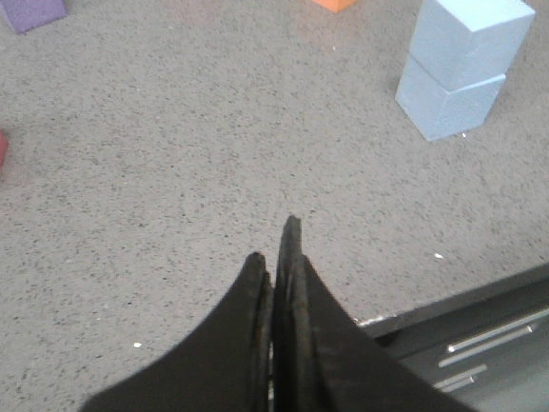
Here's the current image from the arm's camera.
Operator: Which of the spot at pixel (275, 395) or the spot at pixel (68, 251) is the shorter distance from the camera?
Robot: the spot at pixel (275, 395)
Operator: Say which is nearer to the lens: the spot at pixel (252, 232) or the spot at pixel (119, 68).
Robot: the spot at pixel (252, 232)
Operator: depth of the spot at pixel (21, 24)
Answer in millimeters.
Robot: 503 mm
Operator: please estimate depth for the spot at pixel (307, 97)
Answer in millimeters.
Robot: 456 mm
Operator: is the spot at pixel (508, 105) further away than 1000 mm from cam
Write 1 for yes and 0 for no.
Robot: 0
